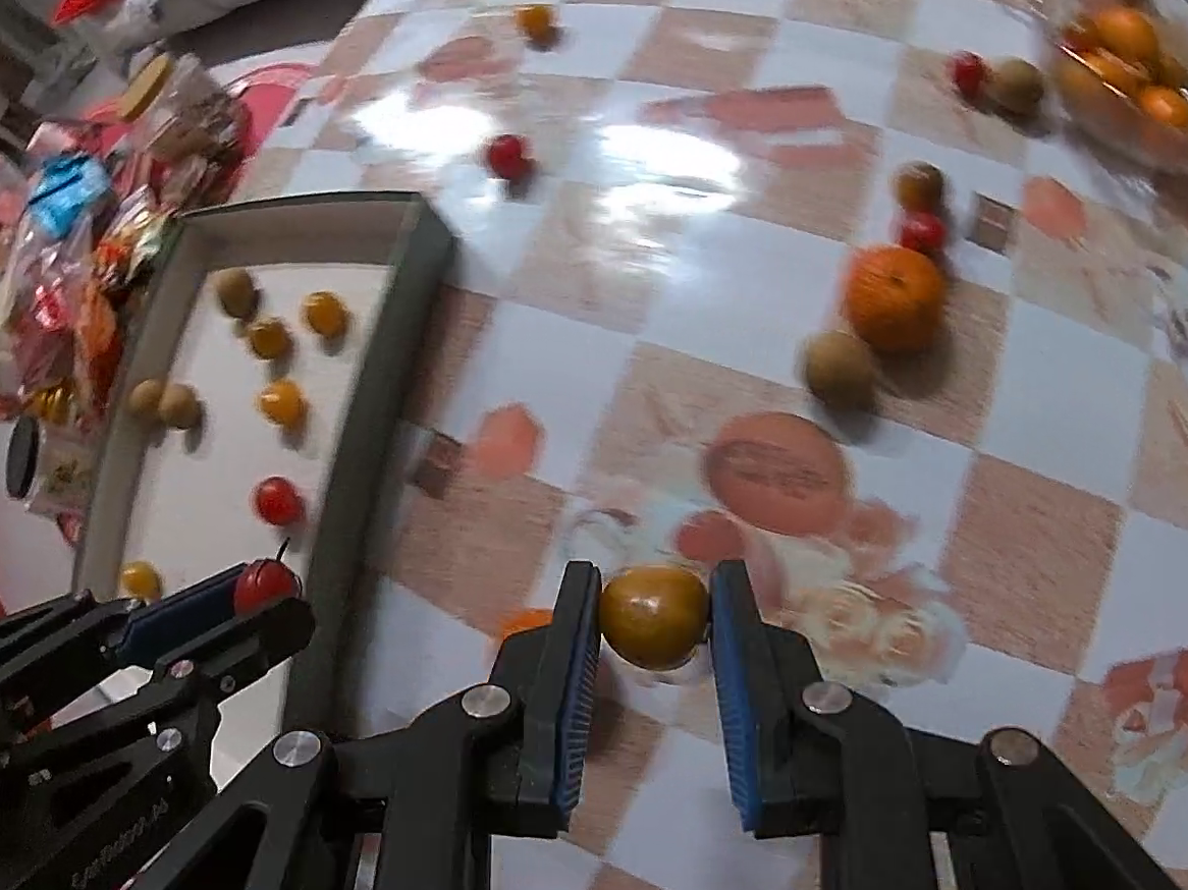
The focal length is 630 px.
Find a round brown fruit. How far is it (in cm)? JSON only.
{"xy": [652, 609], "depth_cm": 10.9}
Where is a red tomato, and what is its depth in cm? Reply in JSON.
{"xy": [923, 232], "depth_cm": 20.3}
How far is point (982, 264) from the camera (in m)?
0.21
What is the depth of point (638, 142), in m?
0.26
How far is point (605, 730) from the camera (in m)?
0.20
